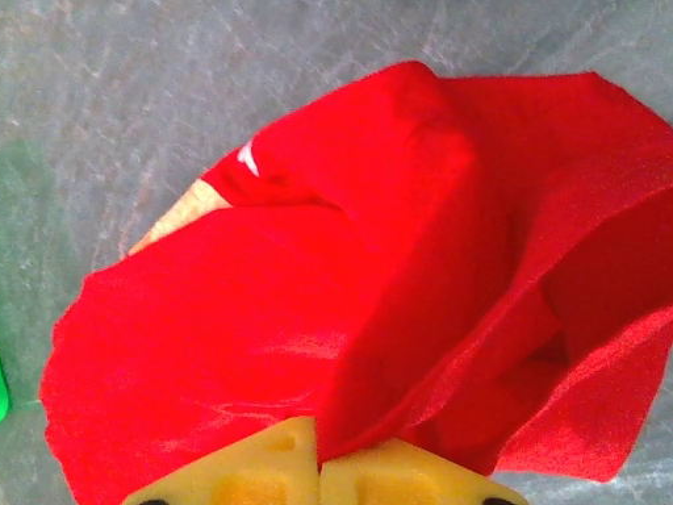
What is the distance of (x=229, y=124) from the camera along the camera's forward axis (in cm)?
32.5

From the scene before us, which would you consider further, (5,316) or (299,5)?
(5,316)

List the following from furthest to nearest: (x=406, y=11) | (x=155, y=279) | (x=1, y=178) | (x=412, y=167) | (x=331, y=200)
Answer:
(x=1, y=178) > (x=155, y=279) > (x=406, y=11) > (x=331, y=200) > (x=412, y=167)

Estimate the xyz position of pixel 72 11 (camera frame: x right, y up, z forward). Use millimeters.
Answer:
(-208, 190, 395)

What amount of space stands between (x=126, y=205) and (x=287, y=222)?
0.656ft

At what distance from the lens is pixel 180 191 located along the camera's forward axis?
1.187ft

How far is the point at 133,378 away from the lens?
35.7 cm

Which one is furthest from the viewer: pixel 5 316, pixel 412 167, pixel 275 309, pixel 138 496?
pixel 5 316

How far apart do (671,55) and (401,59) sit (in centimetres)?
11.4

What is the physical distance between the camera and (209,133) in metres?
0.336

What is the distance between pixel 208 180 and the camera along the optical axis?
29.0 cm

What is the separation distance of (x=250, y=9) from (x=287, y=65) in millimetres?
43

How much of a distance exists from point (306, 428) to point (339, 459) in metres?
0.012

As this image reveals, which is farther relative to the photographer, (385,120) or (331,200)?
(331,200)

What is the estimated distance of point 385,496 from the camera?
7.3cm

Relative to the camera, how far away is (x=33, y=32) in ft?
1.410

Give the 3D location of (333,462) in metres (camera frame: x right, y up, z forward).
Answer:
(-0.001, -0.030, 0.074)

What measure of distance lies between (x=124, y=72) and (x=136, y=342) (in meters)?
0.197

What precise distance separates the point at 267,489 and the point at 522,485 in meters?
0.228

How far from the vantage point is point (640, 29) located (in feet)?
0.656

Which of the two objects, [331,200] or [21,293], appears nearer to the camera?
[331,200]

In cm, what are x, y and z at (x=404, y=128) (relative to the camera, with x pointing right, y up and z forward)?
(2.6, 4.7, 19.5)

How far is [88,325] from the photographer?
371 millimetres
